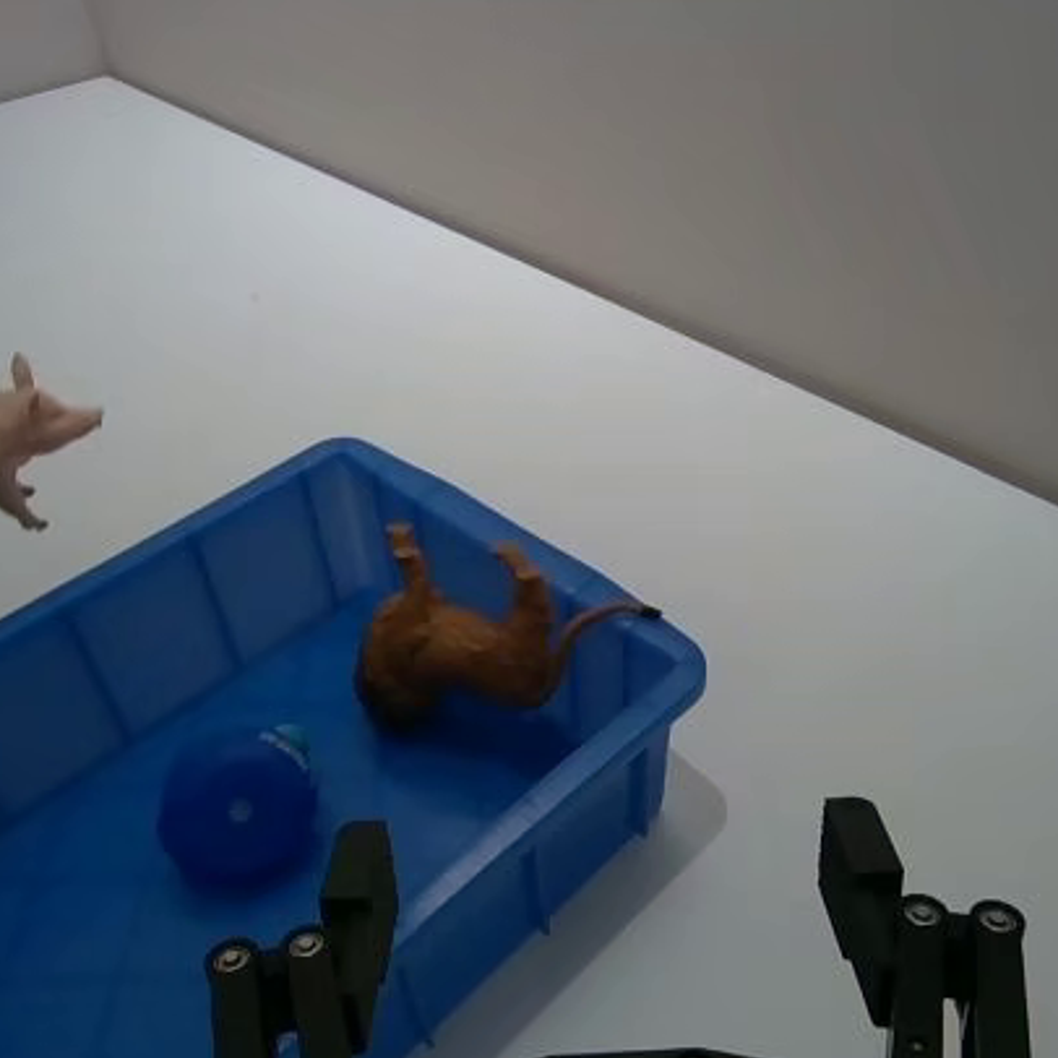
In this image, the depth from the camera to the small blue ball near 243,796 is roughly 31 centimetres.
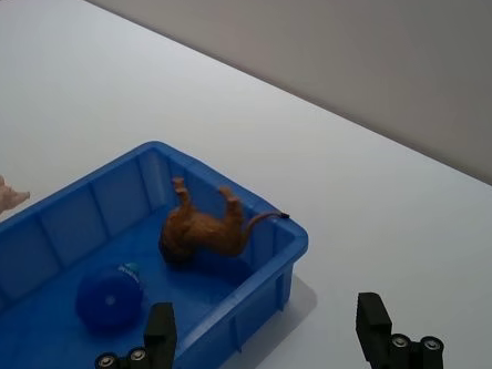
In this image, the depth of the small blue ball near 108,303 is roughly 31 centimetres.
